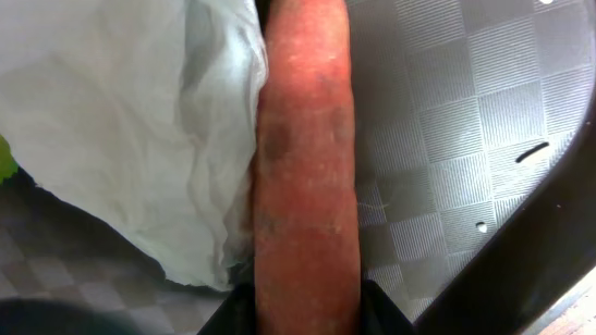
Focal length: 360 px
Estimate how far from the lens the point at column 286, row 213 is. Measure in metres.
The point at column 286, row 213 sits about 0.073 m away.
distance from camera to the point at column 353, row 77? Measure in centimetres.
It's 7.6 cm away.
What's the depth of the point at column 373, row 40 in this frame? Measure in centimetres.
7.3 cm from the camera.
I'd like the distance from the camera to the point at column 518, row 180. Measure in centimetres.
It's about 7.8 cm away.
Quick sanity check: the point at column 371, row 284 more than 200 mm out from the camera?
No.
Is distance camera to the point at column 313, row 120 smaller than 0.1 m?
Yes.
